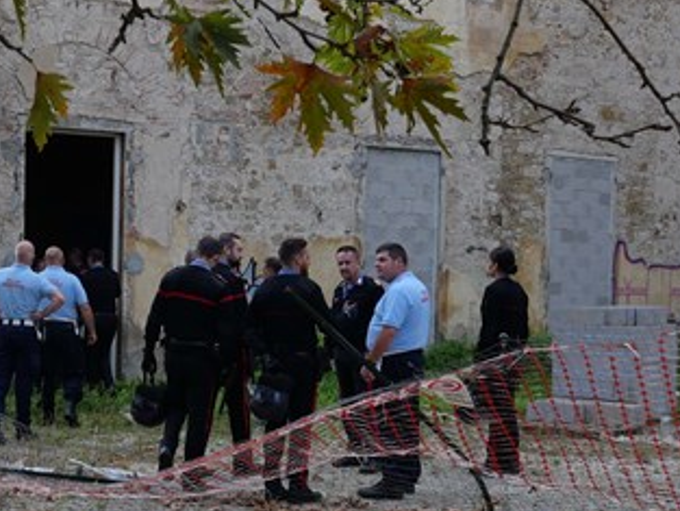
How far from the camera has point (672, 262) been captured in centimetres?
1889

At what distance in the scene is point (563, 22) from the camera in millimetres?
17785

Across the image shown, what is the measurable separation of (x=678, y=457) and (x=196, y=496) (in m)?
4.54

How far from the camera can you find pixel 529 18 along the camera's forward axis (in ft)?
57.1

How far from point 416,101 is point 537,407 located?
9.10 m

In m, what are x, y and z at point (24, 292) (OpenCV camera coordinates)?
(-2.70, 0.31, 11.42)

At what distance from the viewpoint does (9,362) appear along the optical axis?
1144 centimetres

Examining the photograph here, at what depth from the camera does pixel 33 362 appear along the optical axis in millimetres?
11521

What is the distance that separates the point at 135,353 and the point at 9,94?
122 inches

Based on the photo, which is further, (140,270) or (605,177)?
(605,177)

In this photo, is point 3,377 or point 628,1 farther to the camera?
point 628,1

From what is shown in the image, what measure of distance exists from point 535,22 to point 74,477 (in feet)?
34.9

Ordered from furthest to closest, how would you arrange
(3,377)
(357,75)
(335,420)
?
(3,377) → (335,420) → (357,75)

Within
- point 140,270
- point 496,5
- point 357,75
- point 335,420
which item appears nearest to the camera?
point 357,75

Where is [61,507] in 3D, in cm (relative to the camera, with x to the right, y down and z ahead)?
(-173, 157, 826)

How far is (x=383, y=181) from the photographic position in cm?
1649

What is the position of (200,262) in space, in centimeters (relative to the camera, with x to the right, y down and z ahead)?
(-101, 5, 982)

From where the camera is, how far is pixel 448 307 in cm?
1692

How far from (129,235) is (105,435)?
3167 millimetres

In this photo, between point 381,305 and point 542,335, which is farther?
point 542,335

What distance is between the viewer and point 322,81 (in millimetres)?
2999

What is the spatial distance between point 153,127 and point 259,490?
6484 millimetres

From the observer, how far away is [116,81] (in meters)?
14.5
